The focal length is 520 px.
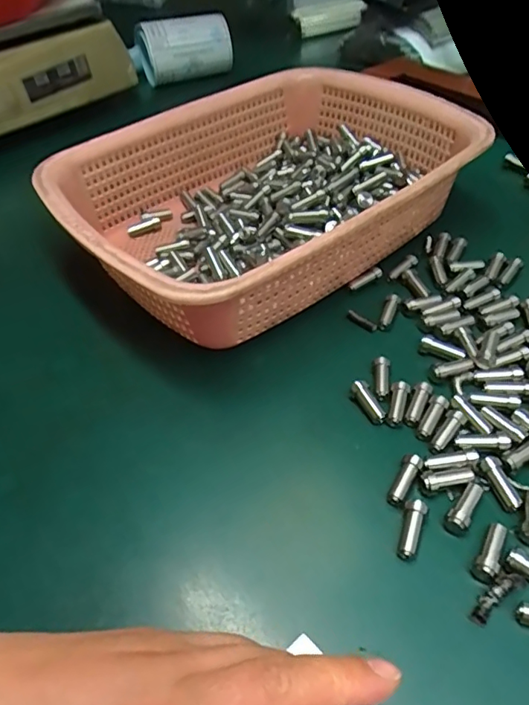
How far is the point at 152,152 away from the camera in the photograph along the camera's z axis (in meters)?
0.428

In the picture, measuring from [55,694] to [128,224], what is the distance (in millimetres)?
353

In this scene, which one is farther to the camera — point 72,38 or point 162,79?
point 162,79

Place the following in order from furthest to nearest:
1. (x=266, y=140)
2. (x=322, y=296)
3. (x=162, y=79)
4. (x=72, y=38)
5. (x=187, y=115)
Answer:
1. (x=162, y=79)
2. (x=72, y=38)
3. (x=266, y=140)
4. (x=187, y=115)
5. (x=322, y=296)

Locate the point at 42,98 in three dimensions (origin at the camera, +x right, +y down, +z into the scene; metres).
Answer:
(-0.235, -0.269, 0.557)

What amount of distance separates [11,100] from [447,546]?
1.844 feet

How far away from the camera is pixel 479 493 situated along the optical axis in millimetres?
258

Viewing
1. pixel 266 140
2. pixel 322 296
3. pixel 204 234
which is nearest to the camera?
pixel 322 296

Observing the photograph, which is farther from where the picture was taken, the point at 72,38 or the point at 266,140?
the point at 72,38

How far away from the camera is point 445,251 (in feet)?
1.286

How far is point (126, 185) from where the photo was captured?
1.395 feet

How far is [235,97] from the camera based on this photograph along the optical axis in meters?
0.469

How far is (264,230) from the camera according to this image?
1.280 feet

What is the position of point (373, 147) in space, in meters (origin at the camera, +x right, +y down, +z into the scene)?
(0.090, -0.170, 0.436)

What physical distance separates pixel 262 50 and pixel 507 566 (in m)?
1.025

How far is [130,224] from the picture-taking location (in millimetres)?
434

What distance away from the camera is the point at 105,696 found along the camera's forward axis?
149 millimetres

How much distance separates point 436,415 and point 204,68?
0.553 m

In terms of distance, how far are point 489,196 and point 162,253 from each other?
298 millimetres

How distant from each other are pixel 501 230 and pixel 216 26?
0.430 meters

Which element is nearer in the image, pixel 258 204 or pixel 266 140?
pixel 258 204

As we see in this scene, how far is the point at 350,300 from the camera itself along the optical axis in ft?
1.214

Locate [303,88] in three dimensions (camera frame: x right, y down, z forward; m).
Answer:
(0.035, -0.240, 0.480)
